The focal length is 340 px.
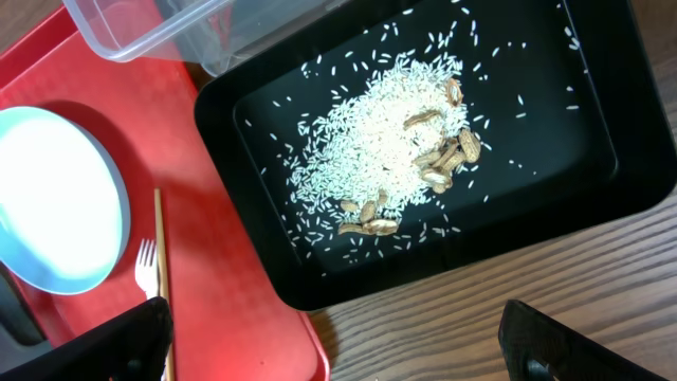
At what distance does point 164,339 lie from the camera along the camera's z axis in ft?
0.300

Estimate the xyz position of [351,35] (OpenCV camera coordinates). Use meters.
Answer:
(0.012, -0.112, 0.249)

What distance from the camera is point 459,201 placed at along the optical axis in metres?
0.259

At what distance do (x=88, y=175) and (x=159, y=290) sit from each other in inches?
5.09

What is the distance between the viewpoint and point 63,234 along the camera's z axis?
349 mm

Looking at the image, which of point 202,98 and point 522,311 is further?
point 202,98

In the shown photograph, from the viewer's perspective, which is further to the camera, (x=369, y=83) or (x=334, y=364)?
(x=334, y=364)

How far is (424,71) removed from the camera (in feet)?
0.801

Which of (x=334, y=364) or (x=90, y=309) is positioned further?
(x=90, y=309)

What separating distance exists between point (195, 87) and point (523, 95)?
251 millimetres

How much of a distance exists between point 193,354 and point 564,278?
0.345 meters

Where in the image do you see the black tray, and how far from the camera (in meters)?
(560, 106), 0.232 meters

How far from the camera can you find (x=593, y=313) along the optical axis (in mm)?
257

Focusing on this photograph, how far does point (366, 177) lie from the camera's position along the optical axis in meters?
0.269

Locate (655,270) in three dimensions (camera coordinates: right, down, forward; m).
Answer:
(0.227, 0.057, 0.241)

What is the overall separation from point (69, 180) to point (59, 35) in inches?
5.20

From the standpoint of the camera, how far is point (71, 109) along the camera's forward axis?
12.60 inches

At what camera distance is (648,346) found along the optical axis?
0.253 m
